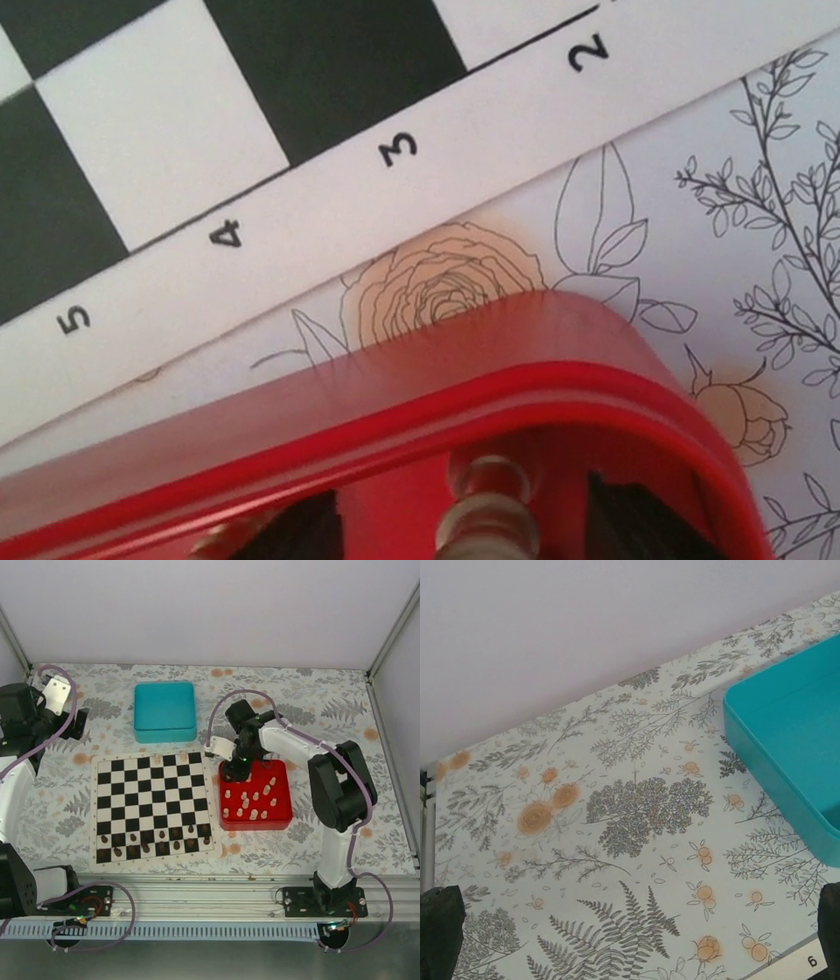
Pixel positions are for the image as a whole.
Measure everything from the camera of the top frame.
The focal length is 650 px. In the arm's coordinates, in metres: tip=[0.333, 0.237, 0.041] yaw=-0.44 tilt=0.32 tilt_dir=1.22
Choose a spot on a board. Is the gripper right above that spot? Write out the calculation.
Board: at (125, 108)
Where the gripper would land: (478, 524)
Gap right in the image ≈ -0.067 m
Gap up in the image ≈ 0.067 m
Image right, in the arm's axes = (cos(yaw), sin(yaw)) = (cos(-0.44), sin(-0.44)) = (0.905, -0.426)
Image up, in the arm's axes = (-sin(yaw), cos(yaw)) = (0.426, 0.905)
Move = gap right × image right + gap up × image up = -0.067 × (0.905, -0.426) + 0.067 × (0.426, 0.905) = (-0.032, 0.089) m
Target = tip + move = (0.333, 0.237) + (-0.032, 0.089) = (0.301, 0.326) m
Distance to move = √((-0.032)² + 0.089²) = 0.095 m
Lined up (within 0.02 m)? 0.095 ≥ 0.02, so no
